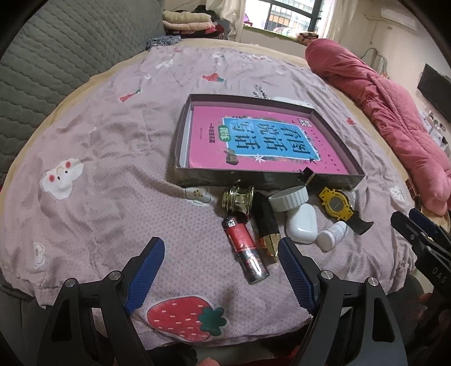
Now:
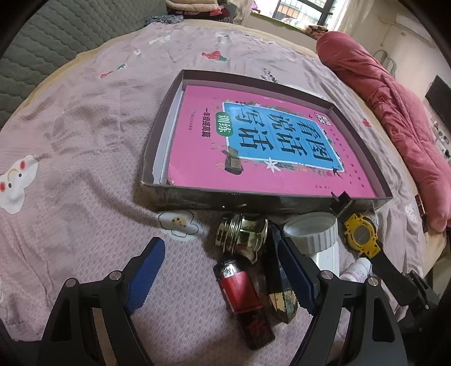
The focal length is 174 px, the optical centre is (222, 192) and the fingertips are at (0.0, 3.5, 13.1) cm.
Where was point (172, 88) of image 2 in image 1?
[184, 110]
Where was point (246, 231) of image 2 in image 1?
[240, 194]
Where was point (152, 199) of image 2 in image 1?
[180, 178]
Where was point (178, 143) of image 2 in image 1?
[193, 147]
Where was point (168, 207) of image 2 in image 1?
[191, 184]
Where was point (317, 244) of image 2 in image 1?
[290, 202]
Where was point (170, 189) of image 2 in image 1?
[192, 170]
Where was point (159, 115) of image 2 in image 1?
[180, 129]
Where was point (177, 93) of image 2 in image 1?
[188, 113]
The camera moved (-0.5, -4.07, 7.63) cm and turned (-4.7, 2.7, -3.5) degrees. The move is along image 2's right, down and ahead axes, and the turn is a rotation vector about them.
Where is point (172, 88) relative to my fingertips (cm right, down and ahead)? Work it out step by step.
In image 1: (184, 110)
Lens distortion: too large to triangulate
Depth ≈ 19.1 cm
Right of the camera ≈ -6.5 cm
Down from the camera ≈ -13.6 cm
From the fingertips = (right, down, depth) - fingertips = (-6.5, -13.6, 19.1) - (0.0, 3.5, 13.1) = (-6.5, -17.1, 6.0) cm
Is that point where the fingertips would close? no
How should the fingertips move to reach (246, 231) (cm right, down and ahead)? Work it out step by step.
In image 1: (240, 194)
Lens distortion: small
With the camera's turn undone = (240, 194) rotated by (4.7, -2.7, 3.5) degrees = (232, 181)
Disparity in y = 181 - 231 = -50 px
Pixels from centre = 181 - 192 = -11 px
Depth = (focal length * move down - pixels from centre * move ahead) / disparity = (174 * (-4.07) - (-11) * 7.63) / (-50) = (-708.18 - (-83.93)) / (-50) = -624.25 / (-50) = 12.5 cm
Right of the camera = (x - centre x) * depth / focal length = (246 - 222) * 12.5 / 174 = 1.7 cm
Down from the camera = (y - centre y) * depth / focal length = (231 - 192) * 12.5 / 174 = 2.8 cm
From the fingertips = (right, down, depth) - fingertips = (1.7, 2.8, 12.5) - (0.0, 3.5, 13.1) = (1.7, -0.7, -0.6) cm
Is that point where the fingertips would close? yes
